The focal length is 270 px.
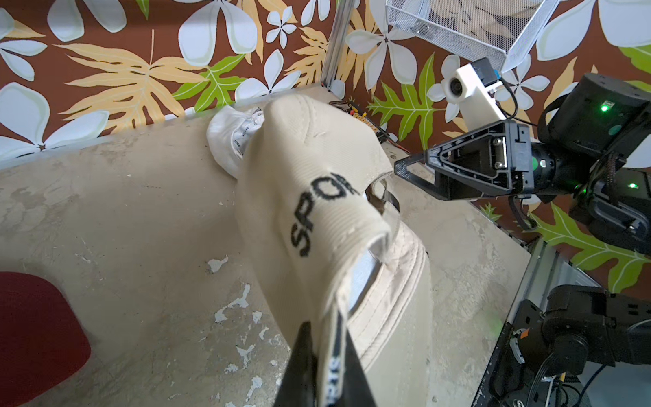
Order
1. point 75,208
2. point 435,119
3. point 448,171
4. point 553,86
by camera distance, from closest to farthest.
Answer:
1. point 448,171
2. point 75,208
3. point 553,86
4. point 435,119

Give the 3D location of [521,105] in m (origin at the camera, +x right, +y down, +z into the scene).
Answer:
(0.418, -0.196, 0.571)

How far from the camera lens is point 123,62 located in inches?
19.06

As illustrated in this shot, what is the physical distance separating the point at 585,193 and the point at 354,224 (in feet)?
1.110

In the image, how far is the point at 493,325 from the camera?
489 mm

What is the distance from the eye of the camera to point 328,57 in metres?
0.851

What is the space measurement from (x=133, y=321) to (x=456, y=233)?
58.8cm

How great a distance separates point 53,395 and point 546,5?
829 mm

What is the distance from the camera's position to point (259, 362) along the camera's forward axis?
14.40 inches

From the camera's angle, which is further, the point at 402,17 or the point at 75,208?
the point at 402,17

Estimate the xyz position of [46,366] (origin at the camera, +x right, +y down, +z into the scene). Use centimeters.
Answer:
(-28.6, 15.6, 29.1)

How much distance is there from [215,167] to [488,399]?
0.575m

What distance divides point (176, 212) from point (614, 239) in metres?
0.572

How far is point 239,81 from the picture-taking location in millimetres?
682

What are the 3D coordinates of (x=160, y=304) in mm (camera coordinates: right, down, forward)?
(-220, 125, 374)

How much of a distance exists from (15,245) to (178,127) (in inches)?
12.19

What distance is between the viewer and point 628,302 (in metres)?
0.351

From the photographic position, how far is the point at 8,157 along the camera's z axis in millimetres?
460

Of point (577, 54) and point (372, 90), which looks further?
point (372, 90)

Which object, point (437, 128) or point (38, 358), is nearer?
point (38, 358)

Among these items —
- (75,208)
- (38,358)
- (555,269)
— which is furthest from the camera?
(555,269)

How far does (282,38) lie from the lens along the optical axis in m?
0.690

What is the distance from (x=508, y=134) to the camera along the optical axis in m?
0.254
